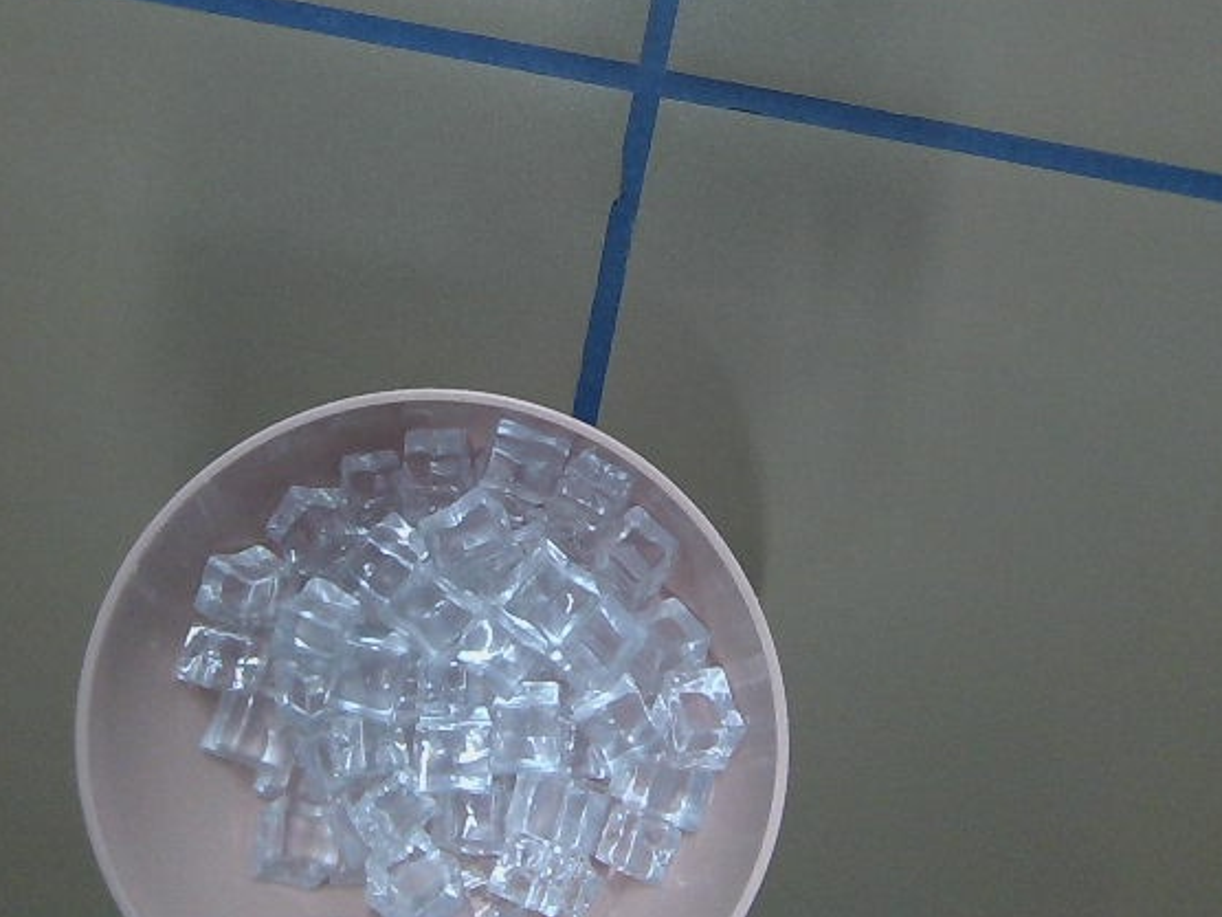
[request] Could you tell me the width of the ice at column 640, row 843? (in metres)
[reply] 0.023m.
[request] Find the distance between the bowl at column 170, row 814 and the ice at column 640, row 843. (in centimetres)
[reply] 15.0cm.
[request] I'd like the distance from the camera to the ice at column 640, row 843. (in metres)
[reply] 0.332m.
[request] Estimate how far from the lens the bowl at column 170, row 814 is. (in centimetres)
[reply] 32.0cm.
